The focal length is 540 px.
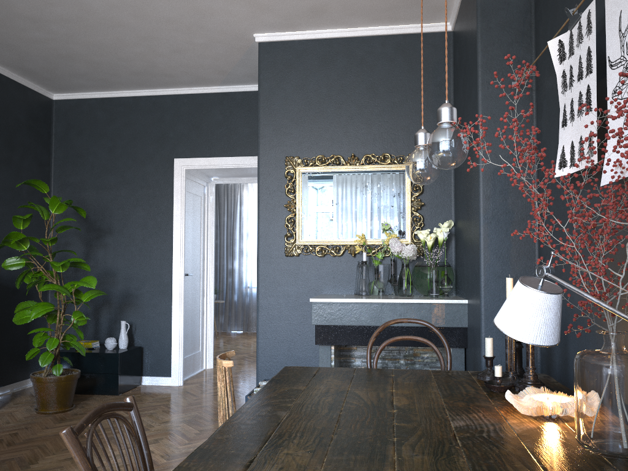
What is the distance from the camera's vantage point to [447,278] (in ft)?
11.9

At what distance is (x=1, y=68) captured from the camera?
4968 millimetres

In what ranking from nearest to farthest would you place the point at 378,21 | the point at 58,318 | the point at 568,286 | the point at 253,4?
the point at 568,286
the point at 253,4
the point at 378,21
the point at 58,318

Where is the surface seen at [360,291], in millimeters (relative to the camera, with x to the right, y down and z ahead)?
(331, 335, 3892)

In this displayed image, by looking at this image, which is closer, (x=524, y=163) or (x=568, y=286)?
(x=568, y=286)

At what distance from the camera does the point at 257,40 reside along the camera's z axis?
168 inches

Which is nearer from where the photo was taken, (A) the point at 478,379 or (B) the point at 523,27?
(A) the point at 478,379

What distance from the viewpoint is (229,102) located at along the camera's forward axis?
5490mm

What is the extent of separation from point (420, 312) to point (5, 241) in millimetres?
3263

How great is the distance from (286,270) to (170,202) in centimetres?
194

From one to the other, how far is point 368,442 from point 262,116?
10.8 feet

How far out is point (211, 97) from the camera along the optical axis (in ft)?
18.1

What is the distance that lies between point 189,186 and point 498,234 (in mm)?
3788

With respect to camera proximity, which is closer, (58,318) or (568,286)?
(568,286)

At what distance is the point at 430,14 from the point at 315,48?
0.89m

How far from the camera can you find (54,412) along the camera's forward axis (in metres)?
4.33

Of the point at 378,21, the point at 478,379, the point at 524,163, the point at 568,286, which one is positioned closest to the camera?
the point at 568,286

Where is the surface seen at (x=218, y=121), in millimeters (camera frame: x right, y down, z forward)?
(-970, -1244, 5497)

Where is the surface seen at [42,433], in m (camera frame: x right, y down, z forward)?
(-1.92, 1.33, 3.84)

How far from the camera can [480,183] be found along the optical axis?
9.63ft

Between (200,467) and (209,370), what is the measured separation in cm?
522

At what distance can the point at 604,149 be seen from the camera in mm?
1244

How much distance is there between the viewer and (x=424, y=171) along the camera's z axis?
5.45 ft
